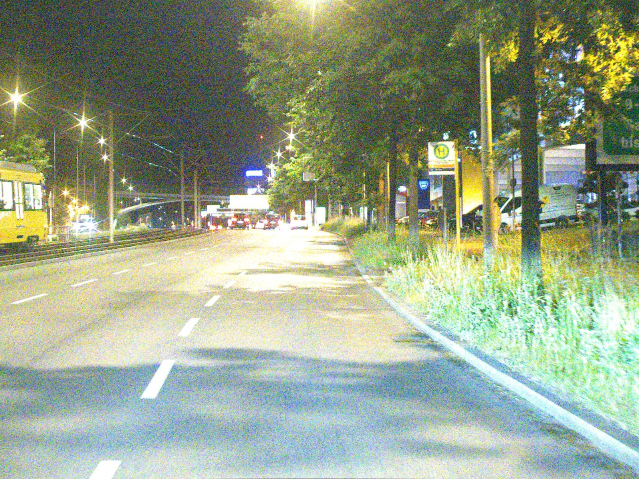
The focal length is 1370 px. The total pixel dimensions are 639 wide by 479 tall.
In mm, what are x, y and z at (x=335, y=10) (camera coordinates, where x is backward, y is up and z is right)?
(-39511, 6577, 462)

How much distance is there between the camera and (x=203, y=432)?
992 centimetres

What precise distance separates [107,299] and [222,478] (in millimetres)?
17040

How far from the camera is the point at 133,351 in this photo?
613 inches

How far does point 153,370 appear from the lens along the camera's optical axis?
1372 cm

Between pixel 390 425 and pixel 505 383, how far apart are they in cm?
279

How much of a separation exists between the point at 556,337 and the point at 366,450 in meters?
4.68

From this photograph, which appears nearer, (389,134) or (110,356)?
(110,356)

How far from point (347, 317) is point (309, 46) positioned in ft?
60.3

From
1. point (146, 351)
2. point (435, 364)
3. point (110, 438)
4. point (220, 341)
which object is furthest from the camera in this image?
point (220, 341)

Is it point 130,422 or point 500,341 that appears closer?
point 130,422

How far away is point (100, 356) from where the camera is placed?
15.0 m

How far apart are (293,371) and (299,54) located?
989 inches

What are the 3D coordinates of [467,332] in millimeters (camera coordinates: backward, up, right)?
(-16598, -1121, 1791)

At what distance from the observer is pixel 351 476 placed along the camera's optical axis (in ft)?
26.9

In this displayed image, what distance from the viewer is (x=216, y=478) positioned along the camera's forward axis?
8.11 meters

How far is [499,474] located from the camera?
8.32 meters

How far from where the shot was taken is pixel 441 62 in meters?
37.1

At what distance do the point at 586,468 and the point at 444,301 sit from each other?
37.0ft

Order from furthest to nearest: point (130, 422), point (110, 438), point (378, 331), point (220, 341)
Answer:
point (378, 331), point (220, 341), point (130, 422), point (110, 438)

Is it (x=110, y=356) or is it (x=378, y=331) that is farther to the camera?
(x=378, y=331)

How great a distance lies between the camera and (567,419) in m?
10.4

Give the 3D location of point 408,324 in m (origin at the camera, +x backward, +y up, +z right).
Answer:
(-20.01, -1.23, 1.30)
